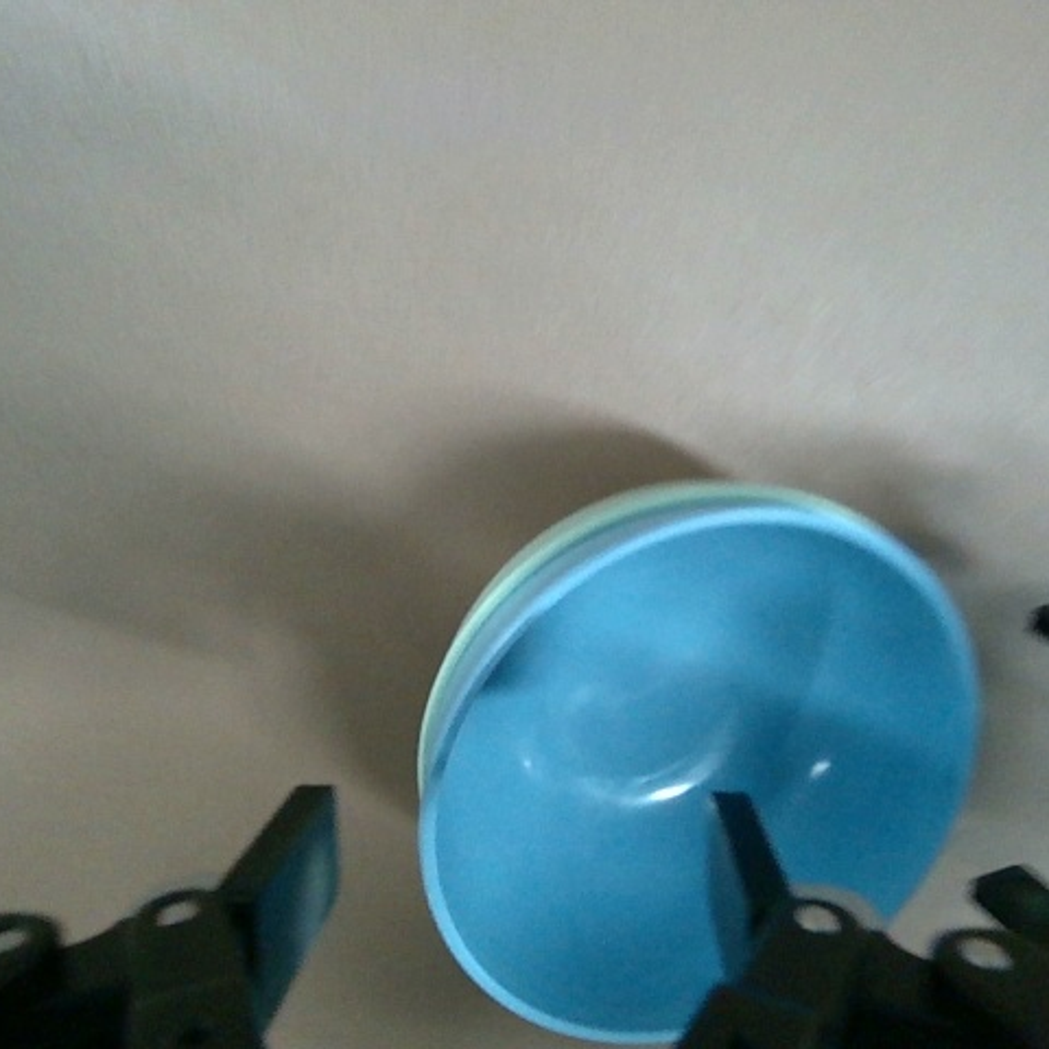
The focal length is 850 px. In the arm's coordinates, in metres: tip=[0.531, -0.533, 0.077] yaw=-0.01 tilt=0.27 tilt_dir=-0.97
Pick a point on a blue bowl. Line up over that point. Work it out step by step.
Blue bowl: pixel (713, 744)
Going straight down, the gripper lands at: (498, 698)
Offset right in the image ≈ 0.060 m
Offset up in the image ≈ -0.022 m
Image right, in the arm's axes = (cos(yaw), sin(yaw)) = (cos(-0.01), sin(-0.01)) = (1.000, -0.010)
Image up, in the arm's axes = (-sin(yaw), cos(yaw)) = (0.010, 1.000)
Move = offset right × image right + offset up × image up = 0.060 × (1.000, -0.010) + (-0.022) × (0.010, 1.000) = (0.060, -0.023) m
New position = tip + move = (0.531, -0.533) + (0.060, -0.023) = (0.591, -0.556) m
Distance to move = √(0.060² + (-0.023)²) = 0.064 m
Lined up before moving (within 0.02 m)? 0.064 ≥ 0.02, so no
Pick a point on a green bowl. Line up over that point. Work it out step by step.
Green bowl: pixel (492, 604)
Going straight down, the gripper lands at: (498, 698)
Offset right in the image ≈ -0.002 m
Offset up in the image ≈ 0.043 m
Image right, in the arm's axes = (cos(yaw), sin(yaw)) = (cos(-0.01), sin(-0.01)) = (1.000, -0.010)
Image up, in the arm's axes = (-sin(yaw), cos(yaw)) = (0.010, 1.000)
Move = offset right × image right + offset up × image up = -0.002 × (1.000, -0.010) + 0.043 × (0.010, 1.000) = (-0.002, 0.043) m
New position = tip + move = (0.531, -0.533) + (-0.002, 0.043) = (0.529, -0.490) m
Distance to move = √((-0.002)² + 0.043²) = 0.043 m
Lined up before moving (within 0.02 m)? 0.043 ≥ 0.02, so no
